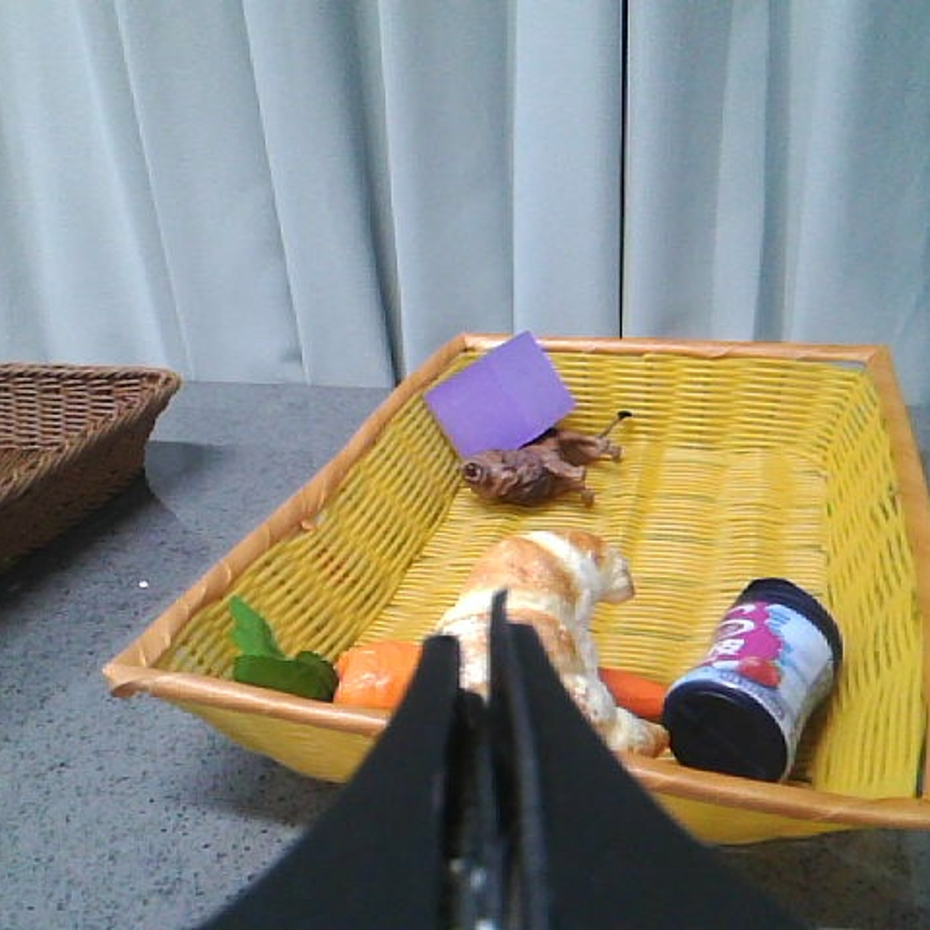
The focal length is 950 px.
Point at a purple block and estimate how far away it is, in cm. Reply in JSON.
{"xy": [506, 396], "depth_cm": 57.3}
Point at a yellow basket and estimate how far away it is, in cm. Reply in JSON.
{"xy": [770, 464], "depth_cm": 59.2}
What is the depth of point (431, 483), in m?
0.570
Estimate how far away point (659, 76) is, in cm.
66.9
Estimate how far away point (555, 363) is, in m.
0.636
